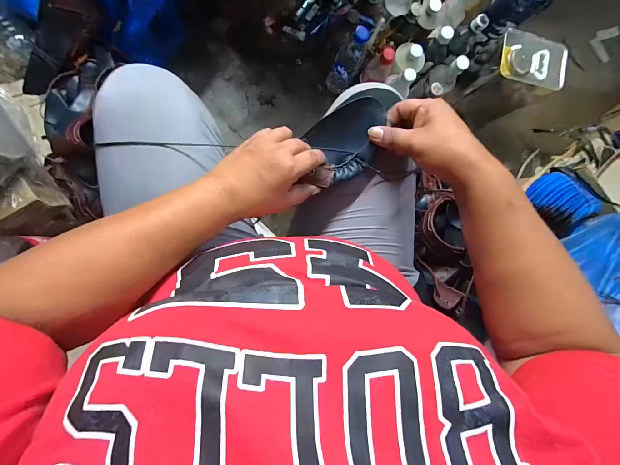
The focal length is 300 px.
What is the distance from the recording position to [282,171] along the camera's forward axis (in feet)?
1.019

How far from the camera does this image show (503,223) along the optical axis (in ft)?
0.935

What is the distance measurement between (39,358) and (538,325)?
14.71 inches

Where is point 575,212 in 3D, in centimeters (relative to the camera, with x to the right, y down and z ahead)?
(54.7, -4.1, 62.6)

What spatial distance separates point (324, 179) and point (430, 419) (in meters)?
0.264

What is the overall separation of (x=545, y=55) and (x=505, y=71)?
97mm

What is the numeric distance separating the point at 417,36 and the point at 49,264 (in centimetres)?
88.2

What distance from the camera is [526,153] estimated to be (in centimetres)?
92.3

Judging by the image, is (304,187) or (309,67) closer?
(304,187)

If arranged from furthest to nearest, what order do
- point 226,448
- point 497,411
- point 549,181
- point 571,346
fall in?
point 549,181, point 571,346, point 497,411, point 226,448

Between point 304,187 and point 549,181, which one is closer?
point 304,187

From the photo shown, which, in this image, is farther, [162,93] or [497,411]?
[162,93]

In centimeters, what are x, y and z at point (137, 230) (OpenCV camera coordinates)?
(-14.5, -0.2, 25.4)

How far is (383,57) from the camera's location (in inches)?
25.10

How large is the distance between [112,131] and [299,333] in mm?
321

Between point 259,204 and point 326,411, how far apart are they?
21.3 cm

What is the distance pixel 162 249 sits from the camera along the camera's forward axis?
261 mm

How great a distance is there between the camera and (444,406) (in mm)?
159

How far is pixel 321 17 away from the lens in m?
0.763

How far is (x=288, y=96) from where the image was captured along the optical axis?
83.3cm

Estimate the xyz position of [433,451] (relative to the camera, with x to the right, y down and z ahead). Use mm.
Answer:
(60, 107, 148)

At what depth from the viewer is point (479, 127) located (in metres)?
0.894

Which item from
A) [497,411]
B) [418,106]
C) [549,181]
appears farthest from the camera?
[549,181]
